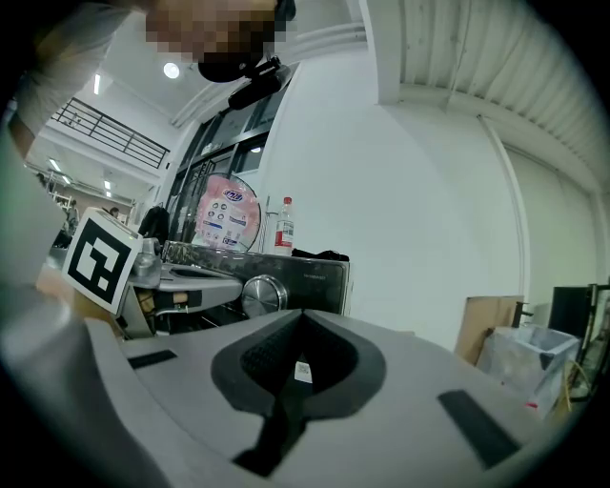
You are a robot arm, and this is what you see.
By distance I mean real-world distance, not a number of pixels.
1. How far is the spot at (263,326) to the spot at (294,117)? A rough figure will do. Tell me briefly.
Approximately 186 cm.
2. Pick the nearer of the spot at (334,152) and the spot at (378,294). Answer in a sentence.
It's the spot at (378,294).
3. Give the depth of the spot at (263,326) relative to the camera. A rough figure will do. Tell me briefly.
Approximately 8 cm.
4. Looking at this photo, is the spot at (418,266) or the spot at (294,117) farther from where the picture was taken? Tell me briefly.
Farther: the spot at (294,117)
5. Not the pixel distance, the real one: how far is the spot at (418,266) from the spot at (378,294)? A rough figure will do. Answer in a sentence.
It comes to 30 cm.
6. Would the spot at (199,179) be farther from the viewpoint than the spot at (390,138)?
Yep
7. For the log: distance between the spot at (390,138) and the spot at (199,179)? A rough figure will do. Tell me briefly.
~314 cm
